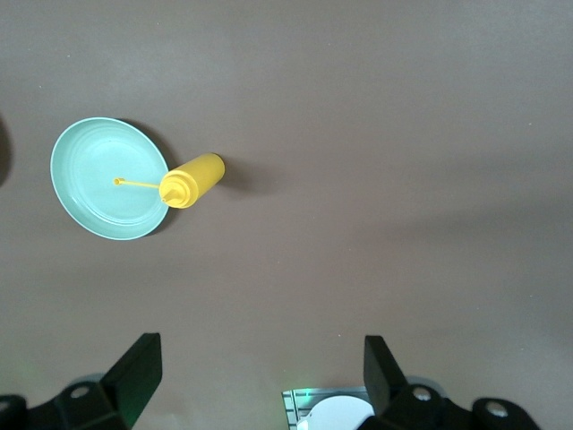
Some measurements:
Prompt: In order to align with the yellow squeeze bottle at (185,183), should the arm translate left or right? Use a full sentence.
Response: To grasp the yellow squeeze bottle at (185,183), the jaws have to slide left.

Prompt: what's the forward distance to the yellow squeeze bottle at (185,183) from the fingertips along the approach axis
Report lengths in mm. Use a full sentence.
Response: The axial distance from the jaws to the yellow squeeze bottle at (185,183) is 246 mm.

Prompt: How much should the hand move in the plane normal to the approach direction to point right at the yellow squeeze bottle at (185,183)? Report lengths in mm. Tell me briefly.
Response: You'd move 106 mm left and 71 mm up.

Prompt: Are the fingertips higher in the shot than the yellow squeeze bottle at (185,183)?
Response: No.

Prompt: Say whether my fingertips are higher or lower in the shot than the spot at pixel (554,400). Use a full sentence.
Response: In the shot, the fingertips appear higher than the spot at pixel (554,400).

